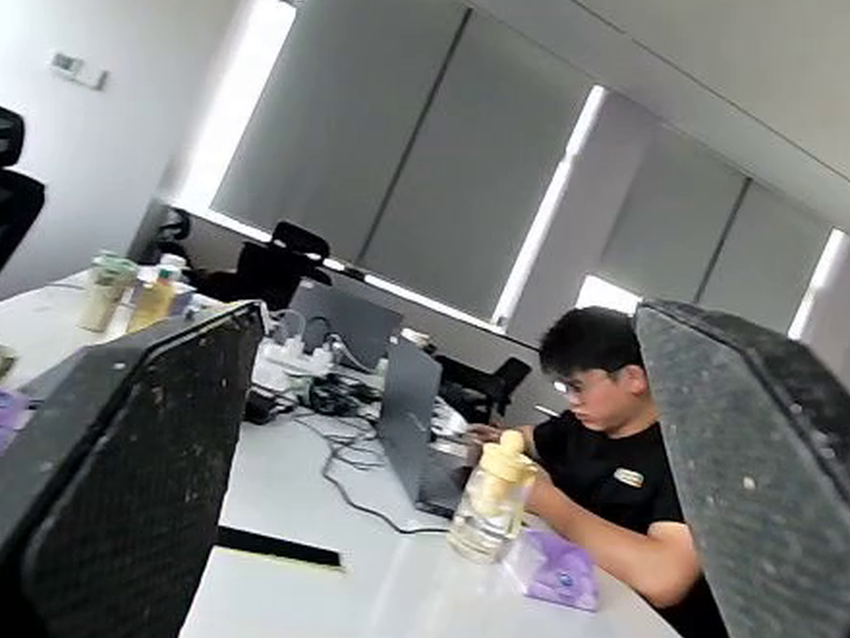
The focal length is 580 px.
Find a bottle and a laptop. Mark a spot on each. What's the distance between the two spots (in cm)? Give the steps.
Bottle: pixel (485, 524), depth: about 83.4 cm
Laptop: pixel (412, 385), depth: about 102.1 cm
Gap across the image: about 19.7 cm
Depth gap = 102.1 - 83.4 = 18.7 cm
Straight-line distance = sqrt(gap across the image^2 + depth gap^2) = sqrt(19.7^2 + 18.7^2) = 27.2 cm
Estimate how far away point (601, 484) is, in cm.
119.5
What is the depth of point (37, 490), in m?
0.053
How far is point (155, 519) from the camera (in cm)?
6.8
